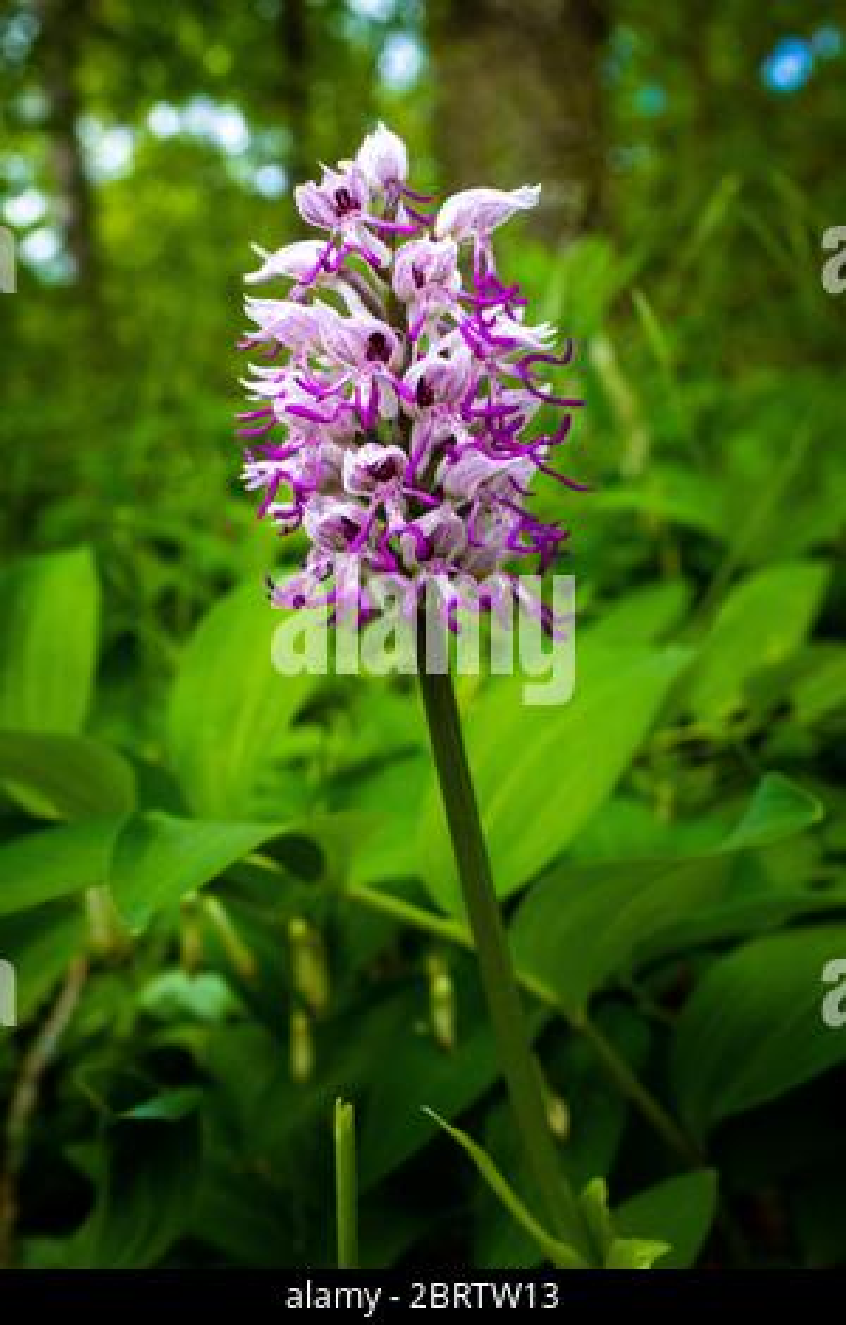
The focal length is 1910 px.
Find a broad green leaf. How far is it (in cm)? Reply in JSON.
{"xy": [638, 900], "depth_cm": 29.9}
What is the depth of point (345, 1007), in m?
0.352
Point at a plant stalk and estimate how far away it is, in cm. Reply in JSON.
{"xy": [497, 954], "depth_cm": 26.5}
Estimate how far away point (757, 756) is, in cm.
44.2
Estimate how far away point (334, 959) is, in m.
0.355
